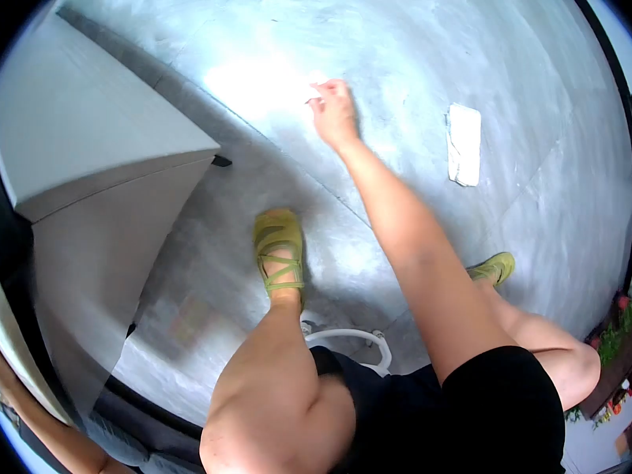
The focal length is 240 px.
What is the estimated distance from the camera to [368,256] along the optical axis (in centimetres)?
50.5

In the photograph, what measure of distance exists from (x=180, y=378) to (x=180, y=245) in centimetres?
57.8

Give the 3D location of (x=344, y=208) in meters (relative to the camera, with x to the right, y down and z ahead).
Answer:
(0.055, -0.055, 0.473)

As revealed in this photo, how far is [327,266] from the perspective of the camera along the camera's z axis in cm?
52.1

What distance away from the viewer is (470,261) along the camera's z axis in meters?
0.528

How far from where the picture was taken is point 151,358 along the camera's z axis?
26.40 inches

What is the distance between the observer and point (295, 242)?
0.456 metres

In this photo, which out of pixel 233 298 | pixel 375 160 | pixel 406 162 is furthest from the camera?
pixel 233 298

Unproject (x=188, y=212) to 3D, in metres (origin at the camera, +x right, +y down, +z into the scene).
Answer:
(-0.275, -0.055, 0.470)

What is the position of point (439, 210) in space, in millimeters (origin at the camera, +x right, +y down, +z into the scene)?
(268, -60, 476)

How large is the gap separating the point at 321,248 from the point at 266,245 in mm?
114

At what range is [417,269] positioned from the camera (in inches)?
10.18

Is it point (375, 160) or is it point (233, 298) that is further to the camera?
point (233, 298)

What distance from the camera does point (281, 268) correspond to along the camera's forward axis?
46.1 cm

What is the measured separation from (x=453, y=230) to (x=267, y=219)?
1.342 feet

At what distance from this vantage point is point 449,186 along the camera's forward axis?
454 millimetres

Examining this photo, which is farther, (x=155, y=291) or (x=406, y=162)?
(x=155, y=291)

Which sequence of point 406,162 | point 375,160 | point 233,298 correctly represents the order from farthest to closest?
point 233,298, point 406,162, point 375,160

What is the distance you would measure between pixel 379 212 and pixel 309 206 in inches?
7.55

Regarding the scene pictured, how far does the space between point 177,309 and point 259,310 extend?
0.835 feet

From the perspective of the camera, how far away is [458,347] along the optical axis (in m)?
0.174

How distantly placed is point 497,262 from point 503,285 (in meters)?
0.158

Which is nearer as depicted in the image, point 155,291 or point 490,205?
point 490,205
